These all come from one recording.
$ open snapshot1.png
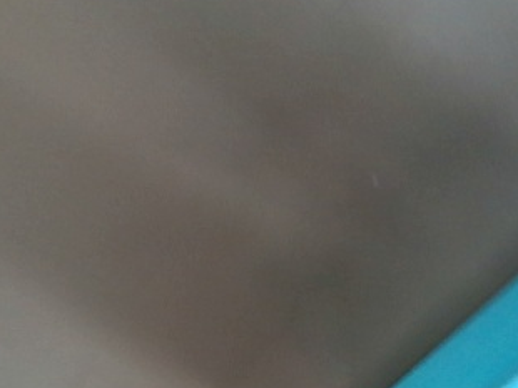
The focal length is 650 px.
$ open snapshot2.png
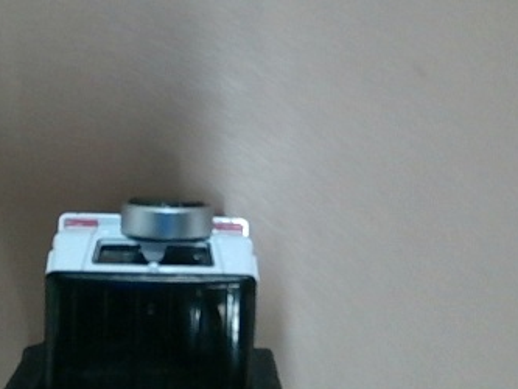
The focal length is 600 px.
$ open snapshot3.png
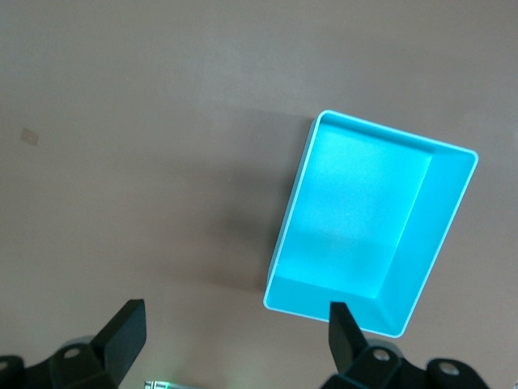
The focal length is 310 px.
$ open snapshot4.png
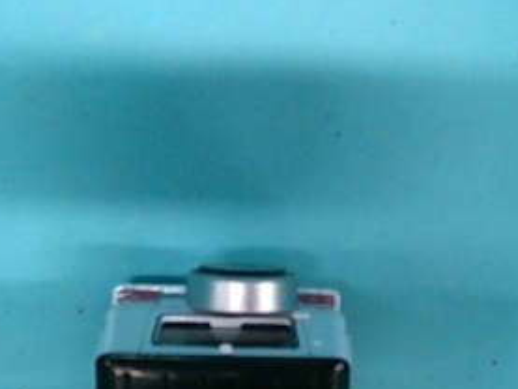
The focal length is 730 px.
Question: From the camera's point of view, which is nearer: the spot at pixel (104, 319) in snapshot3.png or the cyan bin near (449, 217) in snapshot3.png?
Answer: The cyan bin near (449, 217) in snapshot3.png.

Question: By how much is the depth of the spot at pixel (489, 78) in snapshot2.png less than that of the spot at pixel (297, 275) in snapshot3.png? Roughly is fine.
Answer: 41 cm.

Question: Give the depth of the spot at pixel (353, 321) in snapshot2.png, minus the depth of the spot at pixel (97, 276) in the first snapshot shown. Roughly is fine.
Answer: -28 cm.

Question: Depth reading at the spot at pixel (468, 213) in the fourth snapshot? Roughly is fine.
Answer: 17 cm.

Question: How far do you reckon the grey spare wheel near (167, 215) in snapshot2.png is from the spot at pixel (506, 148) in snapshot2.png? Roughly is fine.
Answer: 12 cm.

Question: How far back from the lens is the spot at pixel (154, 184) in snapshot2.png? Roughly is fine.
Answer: 17 cm.

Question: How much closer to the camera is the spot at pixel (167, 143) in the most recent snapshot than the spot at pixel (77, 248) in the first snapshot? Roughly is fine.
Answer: 30 cm.

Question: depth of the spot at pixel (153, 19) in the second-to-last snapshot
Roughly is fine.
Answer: 49 cm.

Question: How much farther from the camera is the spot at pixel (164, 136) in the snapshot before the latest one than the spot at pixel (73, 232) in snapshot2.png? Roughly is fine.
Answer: 40 cm.

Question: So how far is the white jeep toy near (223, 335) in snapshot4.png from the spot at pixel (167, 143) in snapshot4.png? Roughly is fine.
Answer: 5 cm.

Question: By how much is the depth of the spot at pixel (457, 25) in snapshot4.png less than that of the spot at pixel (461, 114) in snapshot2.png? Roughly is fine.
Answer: 3 cm.

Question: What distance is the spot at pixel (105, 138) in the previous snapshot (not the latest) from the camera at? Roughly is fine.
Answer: 54 cm.

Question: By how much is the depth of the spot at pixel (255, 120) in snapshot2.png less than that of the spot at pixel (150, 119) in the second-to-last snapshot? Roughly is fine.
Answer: 35 cm.

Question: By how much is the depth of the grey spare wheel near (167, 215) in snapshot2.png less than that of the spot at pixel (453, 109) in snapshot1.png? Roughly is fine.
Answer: 25 cm.

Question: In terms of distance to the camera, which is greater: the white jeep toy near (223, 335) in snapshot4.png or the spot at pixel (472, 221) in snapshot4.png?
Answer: The spot at pixel (472, 221) in snapshot4.png.

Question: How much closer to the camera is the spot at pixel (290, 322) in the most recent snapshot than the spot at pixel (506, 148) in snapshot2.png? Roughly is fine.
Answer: 5 cm.

